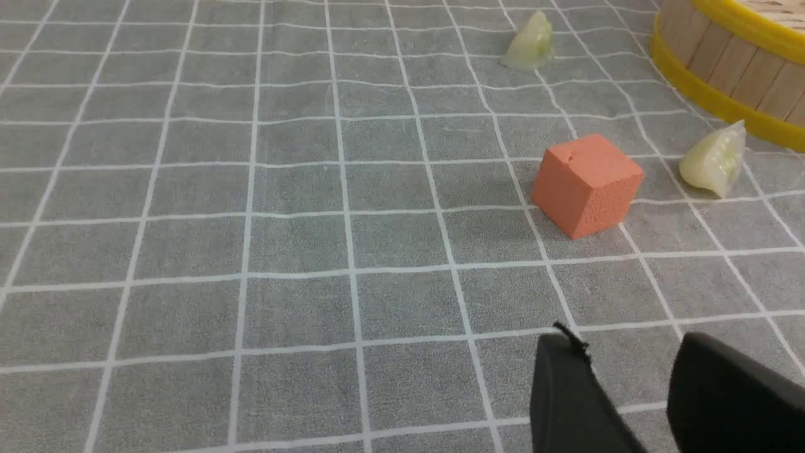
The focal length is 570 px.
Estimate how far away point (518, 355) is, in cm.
24.1
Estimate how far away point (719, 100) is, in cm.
38.6
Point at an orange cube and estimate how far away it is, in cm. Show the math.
Position in the image: (588, 183)
Edge pixels: (546, 151), (624, 218)
Size in the image = sqrt((624 - 546)**2 + (218 - 151)**2) = 103 px
True size ~ 5.3 cm
Distance from the camera = focal length * true size / size in the image = 570 * 5.3 / 103 = 29.3 cm
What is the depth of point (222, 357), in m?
0.227
